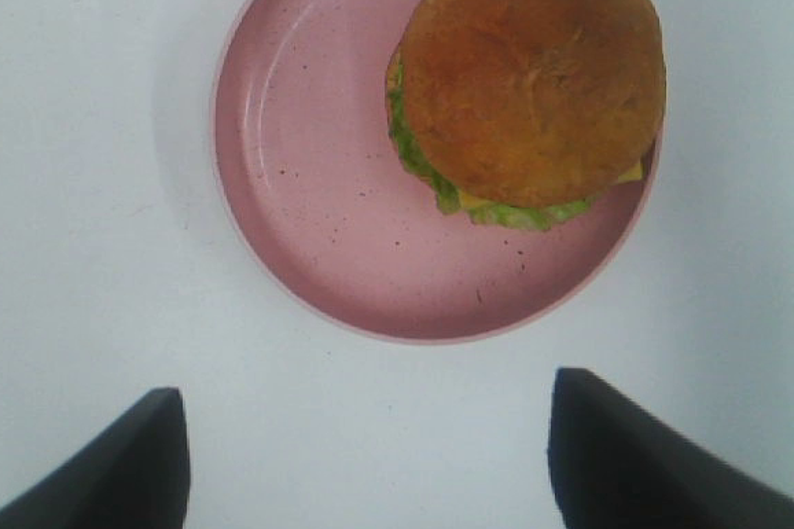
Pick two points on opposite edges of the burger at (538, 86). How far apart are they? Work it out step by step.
Actual span ≈ 11.9 cm
Edge pixels: (388, 86), (665, 86)
Span in the image = 665 - 388 = 277 px
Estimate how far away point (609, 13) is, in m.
0.24
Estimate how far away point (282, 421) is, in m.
0.36
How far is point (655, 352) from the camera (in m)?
0.36
